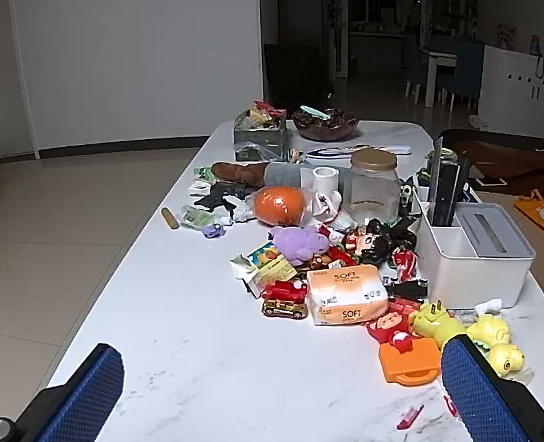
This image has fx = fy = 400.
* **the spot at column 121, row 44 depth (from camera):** 308.8 cm
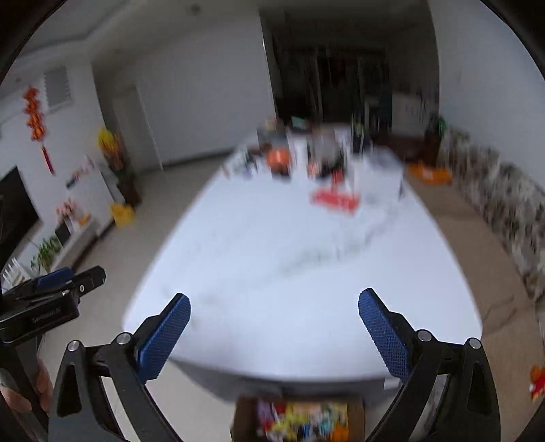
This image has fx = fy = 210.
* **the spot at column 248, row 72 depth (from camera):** 250.0 cm
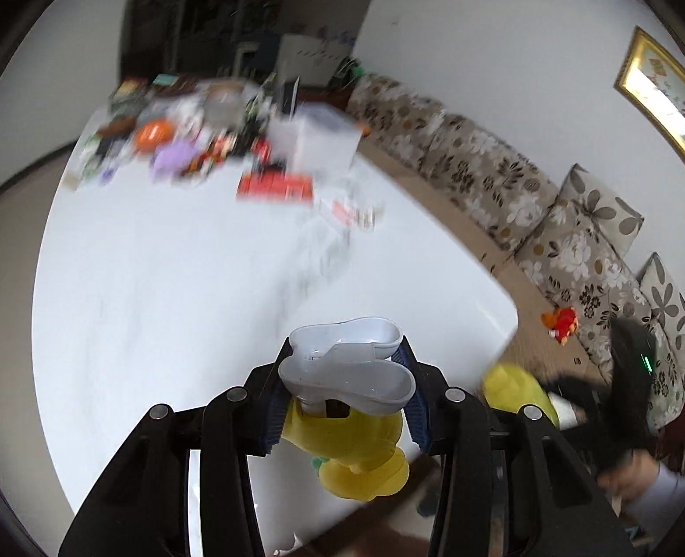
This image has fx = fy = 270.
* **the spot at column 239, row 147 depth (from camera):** 52.5 cm
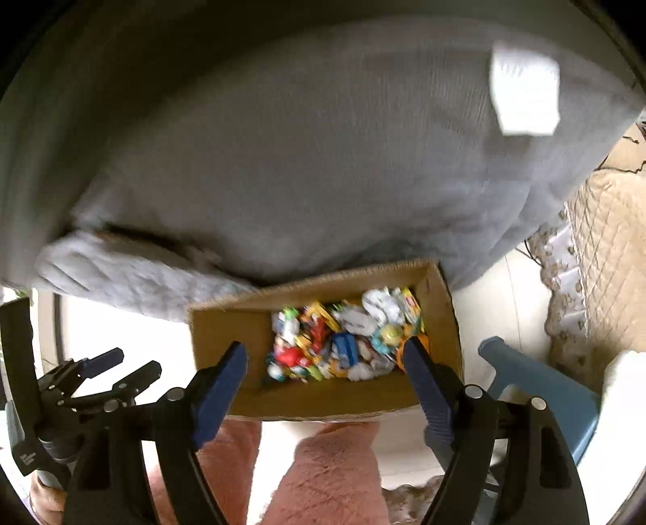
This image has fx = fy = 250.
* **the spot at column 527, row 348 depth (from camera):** 55.5 cm
